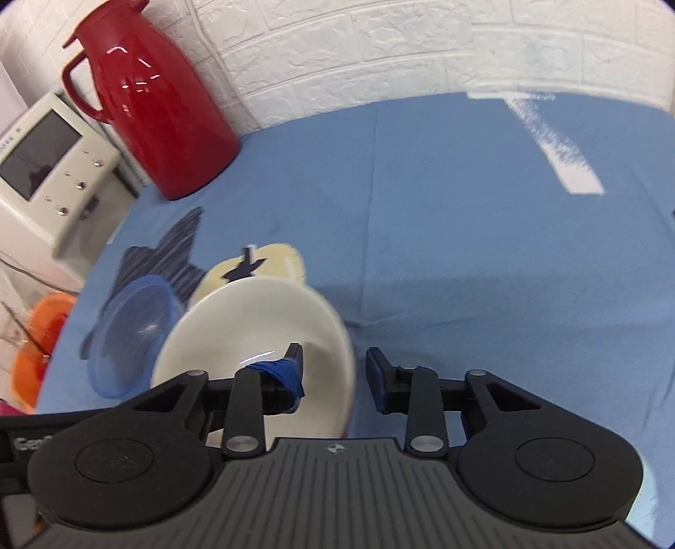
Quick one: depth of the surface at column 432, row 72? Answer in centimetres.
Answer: 32 cm.
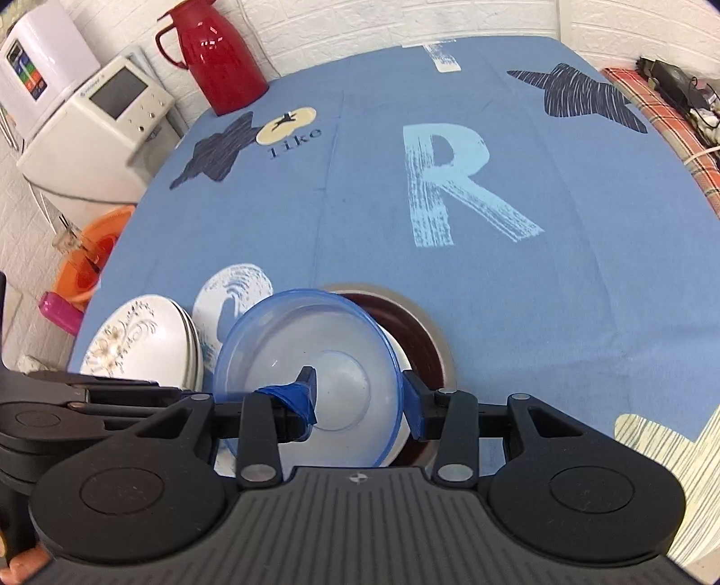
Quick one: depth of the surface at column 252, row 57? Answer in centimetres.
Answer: 57 cm.
